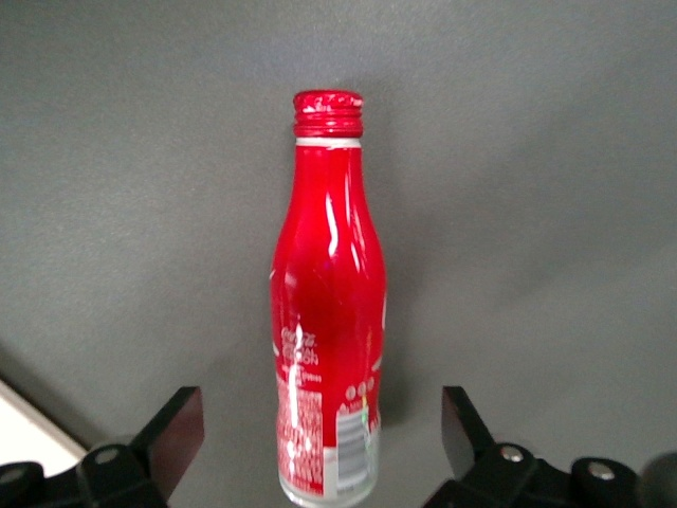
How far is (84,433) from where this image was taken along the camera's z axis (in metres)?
0.218

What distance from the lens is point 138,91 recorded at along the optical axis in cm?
17.6

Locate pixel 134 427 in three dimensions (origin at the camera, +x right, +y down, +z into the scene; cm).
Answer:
(-11.3, 9.3, 21.9)

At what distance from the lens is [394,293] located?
0.677ft

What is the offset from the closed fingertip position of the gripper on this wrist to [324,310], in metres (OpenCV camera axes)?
(0.003, -0.032, -0.001)

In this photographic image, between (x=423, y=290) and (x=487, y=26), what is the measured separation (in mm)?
123

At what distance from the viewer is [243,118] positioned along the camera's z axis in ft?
0.593

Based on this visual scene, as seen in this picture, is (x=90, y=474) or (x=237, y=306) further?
(x=237, y=306)

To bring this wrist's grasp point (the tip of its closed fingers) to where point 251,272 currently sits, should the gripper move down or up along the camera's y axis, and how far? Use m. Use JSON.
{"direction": "up", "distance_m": 0.045}

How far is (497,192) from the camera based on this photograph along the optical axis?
19.5 cm

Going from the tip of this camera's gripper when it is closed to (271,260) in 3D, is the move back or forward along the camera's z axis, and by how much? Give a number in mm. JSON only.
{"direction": "forward", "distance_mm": 44}

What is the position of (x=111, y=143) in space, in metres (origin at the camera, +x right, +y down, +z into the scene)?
(-0.104, -0.050, 0.181)

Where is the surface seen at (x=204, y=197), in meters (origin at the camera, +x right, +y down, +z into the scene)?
(-0.064, -0.027, 0.189)

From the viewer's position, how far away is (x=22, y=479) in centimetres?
8.9

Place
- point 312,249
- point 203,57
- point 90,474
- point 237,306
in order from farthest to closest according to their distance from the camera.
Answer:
point 237,306 → point 203,57 → point 312,249 → point 90,474

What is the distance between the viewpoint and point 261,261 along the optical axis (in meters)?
0.199

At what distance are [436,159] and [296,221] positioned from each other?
0.250 feet

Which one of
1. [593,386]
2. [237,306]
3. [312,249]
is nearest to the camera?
[312,249]

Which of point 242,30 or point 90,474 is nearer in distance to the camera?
point 90,474

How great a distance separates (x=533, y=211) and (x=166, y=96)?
0.584ft

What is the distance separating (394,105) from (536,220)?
9.0cm

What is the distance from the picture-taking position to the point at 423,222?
0.649ft

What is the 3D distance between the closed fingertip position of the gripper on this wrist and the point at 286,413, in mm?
28

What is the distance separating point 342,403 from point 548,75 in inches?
6.64

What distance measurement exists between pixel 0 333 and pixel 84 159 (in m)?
0.100

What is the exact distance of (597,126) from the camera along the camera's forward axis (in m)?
0.188

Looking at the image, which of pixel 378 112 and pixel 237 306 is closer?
pixel 378 112
